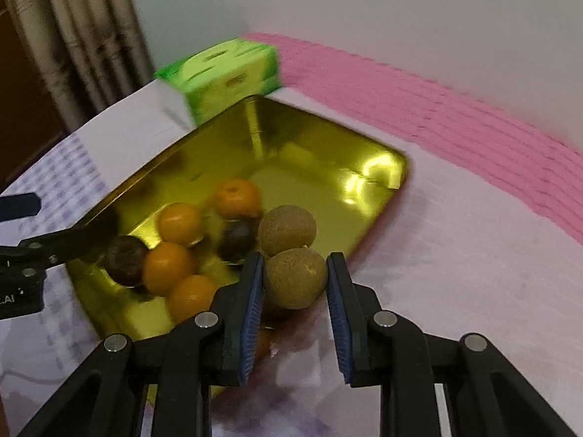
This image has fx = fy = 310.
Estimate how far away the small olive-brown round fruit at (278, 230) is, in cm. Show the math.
True size ≈ 2.4 cm
Opposite edges: (258, 236), (314, 220)
Size in pixels = sqrt((314 - 258)^2 + (236 - 220)^2) = 58 px
Distance = focal length * true size / size in pixels = 310 * 2.4 / 58 = 12.8 cm
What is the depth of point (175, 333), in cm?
7.0
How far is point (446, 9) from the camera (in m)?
0.298
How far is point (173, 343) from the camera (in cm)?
6.6
